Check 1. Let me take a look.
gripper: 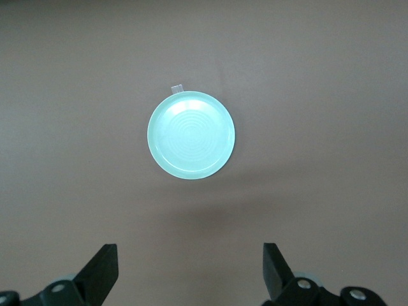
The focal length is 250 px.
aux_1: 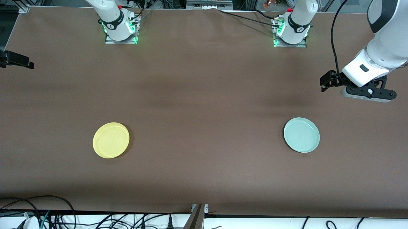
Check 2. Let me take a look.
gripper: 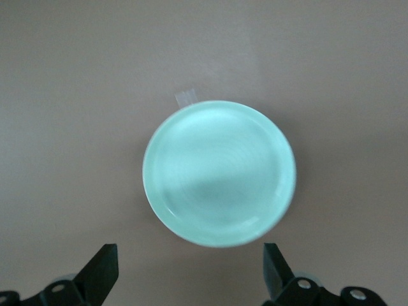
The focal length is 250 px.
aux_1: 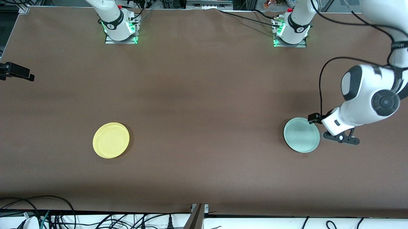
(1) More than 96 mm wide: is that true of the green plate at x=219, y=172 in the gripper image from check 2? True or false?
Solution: True.
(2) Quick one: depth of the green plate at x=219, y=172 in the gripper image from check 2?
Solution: Maybe 315 mm.
